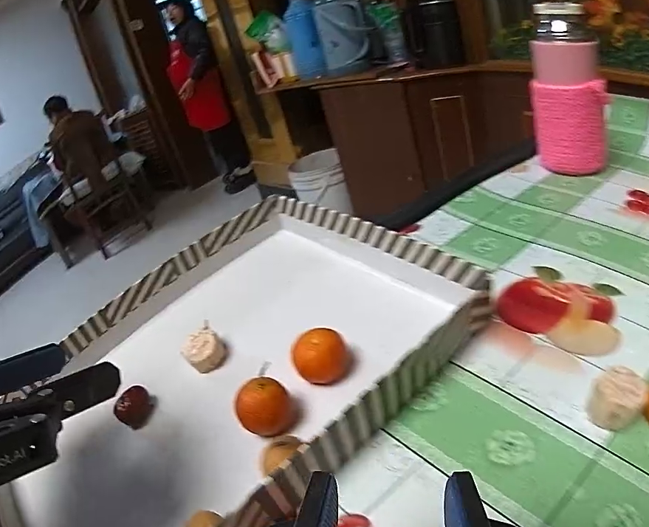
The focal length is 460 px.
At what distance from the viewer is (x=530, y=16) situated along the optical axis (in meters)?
1.166

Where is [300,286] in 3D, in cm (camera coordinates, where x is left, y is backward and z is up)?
(1.8, -34.7, -1.7)

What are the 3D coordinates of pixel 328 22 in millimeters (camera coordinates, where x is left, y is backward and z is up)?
(14, -1441, 854)

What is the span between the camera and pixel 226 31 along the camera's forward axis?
6.665ft

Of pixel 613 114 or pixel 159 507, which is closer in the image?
pixel 159 507

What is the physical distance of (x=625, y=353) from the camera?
0.218 metres

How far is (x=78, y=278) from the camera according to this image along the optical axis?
2.949m

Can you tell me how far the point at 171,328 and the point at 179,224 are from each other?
9.421 feet

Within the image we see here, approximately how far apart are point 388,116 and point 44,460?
149.9 cm

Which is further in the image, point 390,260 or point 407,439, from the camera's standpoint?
point 390,260

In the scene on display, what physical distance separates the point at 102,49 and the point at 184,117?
5.577ft

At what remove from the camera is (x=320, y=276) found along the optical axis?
0.351 meters

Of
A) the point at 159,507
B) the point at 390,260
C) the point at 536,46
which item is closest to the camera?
the point at 159,507

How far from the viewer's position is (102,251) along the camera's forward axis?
3.105 m

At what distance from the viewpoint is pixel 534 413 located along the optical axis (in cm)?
20.6

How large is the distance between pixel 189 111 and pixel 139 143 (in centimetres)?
110.9

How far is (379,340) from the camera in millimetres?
279

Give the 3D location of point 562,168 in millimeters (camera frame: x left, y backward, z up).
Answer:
(-244, -431, 113)

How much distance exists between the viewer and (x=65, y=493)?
0.238m

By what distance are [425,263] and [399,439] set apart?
0.122m

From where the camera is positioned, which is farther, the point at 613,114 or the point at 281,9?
the point at 281,9

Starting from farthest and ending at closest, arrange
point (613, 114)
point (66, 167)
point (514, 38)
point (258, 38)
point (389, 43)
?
point (66, 167), point (258, 38), point (389, 43), point (514, 38), point (613, 114)

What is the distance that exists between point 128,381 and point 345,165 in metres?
1.579
